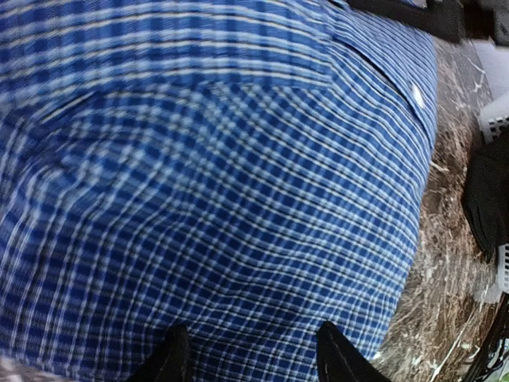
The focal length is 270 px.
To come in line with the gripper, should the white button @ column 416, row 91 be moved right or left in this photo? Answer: left
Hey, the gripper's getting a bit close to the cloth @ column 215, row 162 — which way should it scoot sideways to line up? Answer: left
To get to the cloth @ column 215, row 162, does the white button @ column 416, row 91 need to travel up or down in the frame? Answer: down
